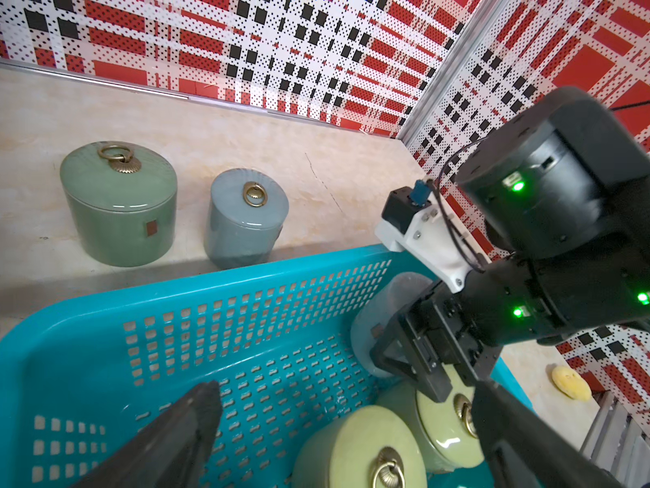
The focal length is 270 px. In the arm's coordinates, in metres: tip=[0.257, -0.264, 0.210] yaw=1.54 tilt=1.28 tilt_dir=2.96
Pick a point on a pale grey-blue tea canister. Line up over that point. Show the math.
Pale grey-blue tea canister: at (372, 312)
Going straight down, the gripper lands at: (235, 471)
Gap right in the picture ~ 0.093 m
Gap up in the picture ~ 0.119 m
Picture right, in the arm's axes = (cos(yaw), sin(yaw)) = (cos(1.54), sin(1.54)) = (0.031, 1.000)
Picture up, in the arm's axes = (-sin(yaw), cos(yaw)) = (-1.000, 0.031)
Move = gap right * picture right + gap up * picture up = 0.093 * (0.031, 1.000) + 0.119 * (-1.000, 0.031) = (-0.116, 0.097) m
Target = tip + move = (0.257, -0.264) + (-0.116, 0.097) = (0.141, -0.167) m
Length of the move = sqrt((-0.116)**2 + 0.097**2) = 0.151 m
Already lined up (within 0.02 m)? 0.151 >= 0.02, so no
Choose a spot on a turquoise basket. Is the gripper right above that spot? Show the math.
Turquoise basket: at (90, 304)
Going straight down, the gripper lands at: (235, 471)
Gap right in the picture ~ -0.117 m
Gap up in the picture ~ 0.055 m
Picture right, in the arm's axes = (cos(yaw), sin(yaw)) = (cos(1.54), sin(1.54)) = (0.031, 1.000)
Picture up, in the arm's axes = (-sin(yaw), cos(yaw)) = (-1.000, 0.031)
Move = gap right * picture right + gap up * picture up = -0.117 * (0.031, 1.000) + 0.055 * (-1.000, 0.031) = (-0.059, -0.115) m
Target = tip + move = (0.257, -0.264) + (-0.059, -0.115) = (0.198, -0.379) m
Length of the move = sqrt((-0.059)**2 + (-0.115)**2) = 0.129 m
Lined up (within 0.02 m)? 0.129 >= 0.02, so no
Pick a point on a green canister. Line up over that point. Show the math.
Green canister: at (120, 202)
Going straight down, the gripper lands at: (235, 471)
Gap right in the picture ~ -0.149 m
Gap up in the picture ~ 0.147 m
Picture right, in the arm's axes = (cos(yaw), sin(yaw)) = (cos(1.54), sin(1.54)) = (0.031, 1.000)
Picture up, in the arm's axes = (-sin(yaw), cos(yaw)) = (-1.000, 0.031)
Move = gap right * picture right + gap up * picture up = -0.149 * (0.031, 1.000) + 0.147 * (-1.000, 0.031) = (-0.152, -0.144) m
Target = tip + move = (0.257, -0.264) + (-0.152, -0.144) = (0.105, -0.408) m
Length of the move = sqrt((-0.152)**2 + (-0.144)**2) = 0.209 m
Already lined up (within 0.02 m)? 0.209 >= 0.02, so no
